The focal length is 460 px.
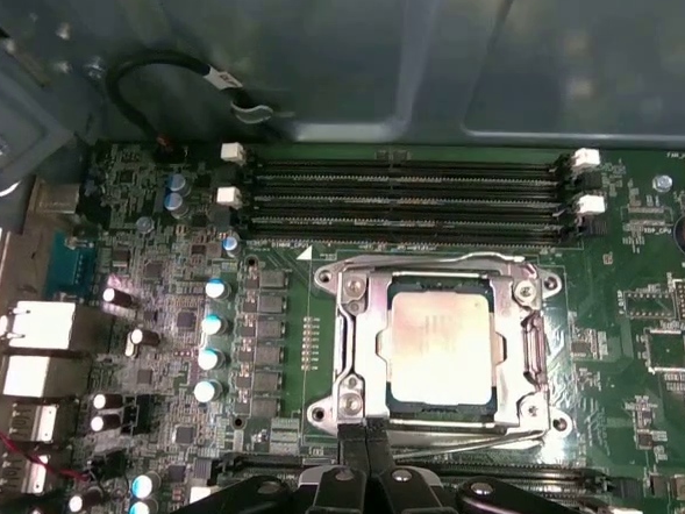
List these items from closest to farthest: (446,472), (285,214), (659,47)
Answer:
(659,47) < (446,472) < (285,214)

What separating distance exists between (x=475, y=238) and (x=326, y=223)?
6.4 centimetres

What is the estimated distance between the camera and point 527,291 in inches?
7.37

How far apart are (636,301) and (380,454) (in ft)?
0.430

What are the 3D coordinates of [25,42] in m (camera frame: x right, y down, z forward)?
(-0.095, -0.064, 0.136)

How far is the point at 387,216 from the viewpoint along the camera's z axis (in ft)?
0.659

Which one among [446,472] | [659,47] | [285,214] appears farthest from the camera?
[285,214]

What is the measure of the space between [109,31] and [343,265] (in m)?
0.118

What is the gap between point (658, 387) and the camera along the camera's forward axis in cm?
18.2

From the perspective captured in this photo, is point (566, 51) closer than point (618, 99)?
Yes

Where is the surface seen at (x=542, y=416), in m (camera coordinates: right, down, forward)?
(0.076, 0.061, 0.176)

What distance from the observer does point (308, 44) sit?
6.17 inches

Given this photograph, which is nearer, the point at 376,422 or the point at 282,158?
the point at 376,422

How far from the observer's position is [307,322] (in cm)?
19.1

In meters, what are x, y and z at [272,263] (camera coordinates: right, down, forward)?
(-0.030, 0.003, 0.198)

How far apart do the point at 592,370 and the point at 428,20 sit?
0.477 feet

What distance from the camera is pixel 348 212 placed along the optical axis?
200 mm

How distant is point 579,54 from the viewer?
155 mm

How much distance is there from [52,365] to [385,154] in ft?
0.518

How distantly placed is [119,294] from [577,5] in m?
0.190

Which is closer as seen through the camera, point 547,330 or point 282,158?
point 547,330

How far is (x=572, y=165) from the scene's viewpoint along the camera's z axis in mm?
192

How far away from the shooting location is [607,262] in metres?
0.195
